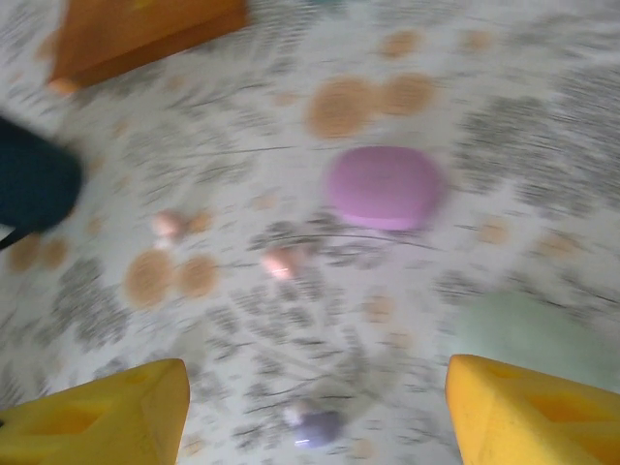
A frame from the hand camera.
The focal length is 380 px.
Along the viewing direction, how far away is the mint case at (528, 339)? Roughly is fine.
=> The estimated depth of the mint case at (528, 339) from the camera is 0.15 meters.
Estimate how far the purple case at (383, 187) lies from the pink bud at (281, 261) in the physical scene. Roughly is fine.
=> The direct distance between the pink bud at (281, 261) and the purple case at (383, 187) works out to 0.07 meters.
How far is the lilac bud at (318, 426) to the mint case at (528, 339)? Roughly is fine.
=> As the crow flies, the lilac bud at (318, 426) to the mint case at (528, 339) is 0.10 meters.
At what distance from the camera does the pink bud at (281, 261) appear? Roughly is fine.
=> The depth at the pink bud at (281, 261) is 0.21 meters.
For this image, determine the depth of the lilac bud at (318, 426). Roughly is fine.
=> The camera is separated from the lilac bud at (318, 426) by 0.18 meters.
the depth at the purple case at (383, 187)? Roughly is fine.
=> The purple case at (383, 187) sits 0.19 meters from the camera.
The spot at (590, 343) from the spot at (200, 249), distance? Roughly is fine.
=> Going straight from the spot at (590, 343) to the spot at (200, 249) covers 0.21 meters.
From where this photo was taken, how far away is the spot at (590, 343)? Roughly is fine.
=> In this image, the depth of the spot at (590, 343) is roughly 0.15 meters.
